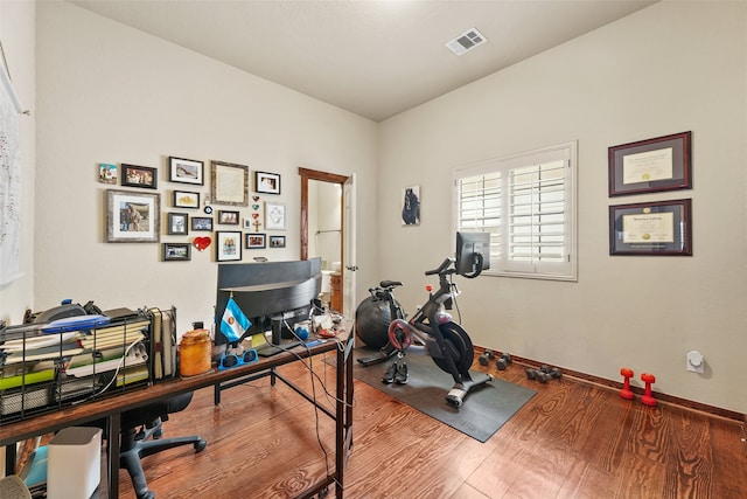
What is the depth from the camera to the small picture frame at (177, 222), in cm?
280.9
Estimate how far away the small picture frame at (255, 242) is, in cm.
332.6
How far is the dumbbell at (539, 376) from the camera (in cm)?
271.4
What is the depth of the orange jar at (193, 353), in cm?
108.2
